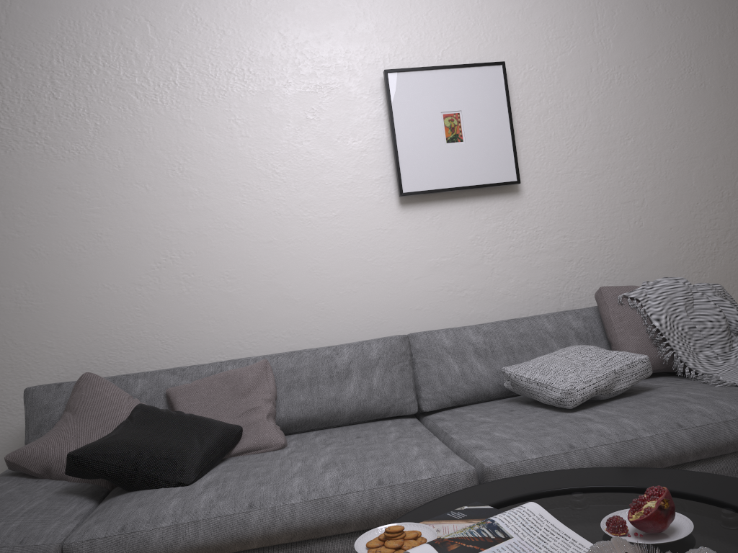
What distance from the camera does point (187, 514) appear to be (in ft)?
5.52

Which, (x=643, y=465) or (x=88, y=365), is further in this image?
(x=88, y=365)

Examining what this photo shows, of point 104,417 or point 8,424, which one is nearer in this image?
point 104,417

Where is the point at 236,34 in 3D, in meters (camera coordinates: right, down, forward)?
(-0.70, -1.07, 2.83)

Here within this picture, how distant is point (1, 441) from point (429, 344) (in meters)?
1.81

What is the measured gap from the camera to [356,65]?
115 inches

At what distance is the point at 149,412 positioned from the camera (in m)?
2.17

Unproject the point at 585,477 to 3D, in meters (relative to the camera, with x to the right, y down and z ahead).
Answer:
(0.46, 0.48, 1.54)

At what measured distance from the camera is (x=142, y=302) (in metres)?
2.73

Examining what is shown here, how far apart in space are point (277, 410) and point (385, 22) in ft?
5.94

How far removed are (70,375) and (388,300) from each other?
1.39 meters

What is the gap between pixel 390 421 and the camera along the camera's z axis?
249 centimetres

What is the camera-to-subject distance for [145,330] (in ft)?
8.96

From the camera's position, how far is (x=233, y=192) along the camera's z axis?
2810mm

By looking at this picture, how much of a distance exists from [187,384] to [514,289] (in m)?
1.53

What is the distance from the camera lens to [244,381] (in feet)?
7.75

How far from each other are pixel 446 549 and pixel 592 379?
119cm

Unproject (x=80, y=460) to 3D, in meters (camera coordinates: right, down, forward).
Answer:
(-0.93, 0.54, 1.89)

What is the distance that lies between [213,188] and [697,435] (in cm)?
210

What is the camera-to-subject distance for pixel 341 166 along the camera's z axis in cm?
290

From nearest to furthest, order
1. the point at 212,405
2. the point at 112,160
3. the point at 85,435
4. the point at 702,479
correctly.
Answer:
the point at 702,479, the point at 85,435, the point at 212,405, the point at 112,160

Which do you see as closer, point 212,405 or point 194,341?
point 212,405

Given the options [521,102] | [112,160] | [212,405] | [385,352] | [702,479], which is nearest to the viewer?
[702,479]
